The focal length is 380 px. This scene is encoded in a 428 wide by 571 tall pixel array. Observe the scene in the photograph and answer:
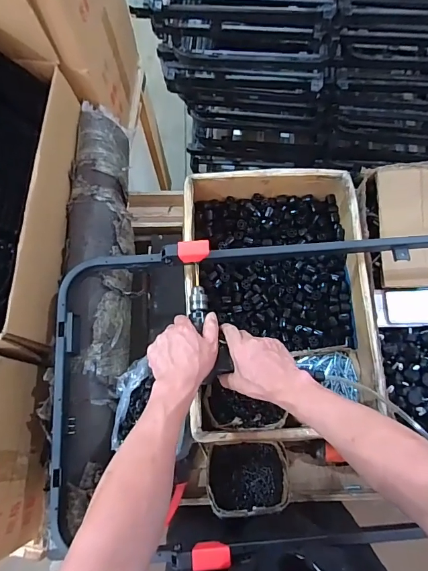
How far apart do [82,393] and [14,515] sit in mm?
255

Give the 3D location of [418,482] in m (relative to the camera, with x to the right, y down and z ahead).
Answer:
(0.226, 0.217, 0.393)

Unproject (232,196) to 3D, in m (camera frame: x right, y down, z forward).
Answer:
(0.044, -0.194, 0.857)

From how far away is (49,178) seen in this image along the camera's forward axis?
0.732 meters

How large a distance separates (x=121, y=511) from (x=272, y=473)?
428mm

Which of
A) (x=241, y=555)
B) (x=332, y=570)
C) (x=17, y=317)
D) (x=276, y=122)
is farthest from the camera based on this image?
(x=276, y=122)

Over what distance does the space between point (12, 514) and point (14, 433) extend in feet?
0.482

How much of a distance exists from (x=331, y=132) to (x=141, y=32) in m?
0.966

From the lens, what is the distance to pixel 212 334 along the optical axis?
0.622 metres

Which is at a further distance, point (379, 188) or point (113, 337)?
point (379, 188)

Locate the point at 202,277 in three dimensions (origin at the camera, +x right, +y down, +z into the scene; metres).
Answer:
(-0.023, -0.014, 0.831)

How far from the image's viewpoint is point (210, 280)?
0.838m

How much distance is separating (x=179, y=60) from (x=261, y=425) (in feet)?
3.644

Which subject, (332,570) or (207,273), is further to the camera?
(207,273)

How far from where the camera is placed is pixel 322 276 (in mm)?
809

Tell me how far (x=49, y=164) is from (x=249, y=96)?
82.5cm

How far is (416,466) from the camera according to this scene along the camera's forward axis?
0.401 metres

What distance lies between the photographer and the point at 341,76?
1.238 metres

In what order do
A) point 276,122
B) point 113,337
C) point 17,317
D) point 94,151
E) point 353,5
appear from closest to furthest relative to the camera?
point 17,317 < point 113,337 < point 94,151 < point 353,5 < point 276,122

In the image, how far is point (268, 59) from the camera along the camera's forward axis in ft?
3.854

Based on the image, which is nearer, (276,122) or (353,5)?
(353,5)

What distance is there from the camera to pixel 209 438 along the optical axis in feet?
2.058

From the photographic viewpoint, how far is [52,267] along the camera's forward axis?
738 millimetres
